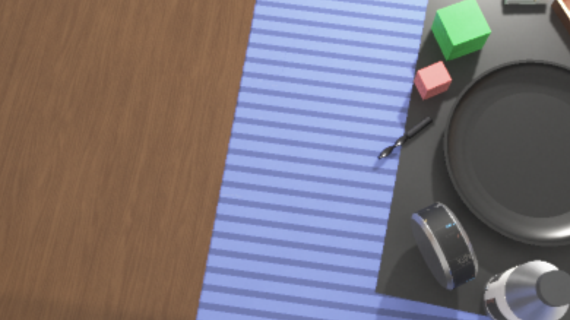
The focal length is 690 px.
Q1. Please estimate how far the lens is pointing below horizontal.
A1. About 75°.

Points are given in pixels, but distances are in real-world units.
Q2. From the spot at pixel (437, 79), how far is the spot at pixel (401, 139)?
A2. About 7.9 centimeters.

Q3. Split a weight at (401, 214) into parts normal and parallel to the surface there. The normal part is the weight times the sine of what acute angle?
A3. About 90°.

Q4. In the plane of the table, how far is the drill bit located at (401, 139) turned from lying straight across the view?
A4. About 37°.

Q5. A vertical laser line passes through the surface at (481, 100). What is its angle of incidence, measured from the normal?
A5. About 19°.

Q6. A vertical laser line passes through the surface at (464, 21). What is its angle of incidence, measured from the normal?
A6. About 0°.

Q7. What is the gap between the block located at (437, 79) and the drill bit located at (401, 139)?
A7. About 2.1 centimeters.

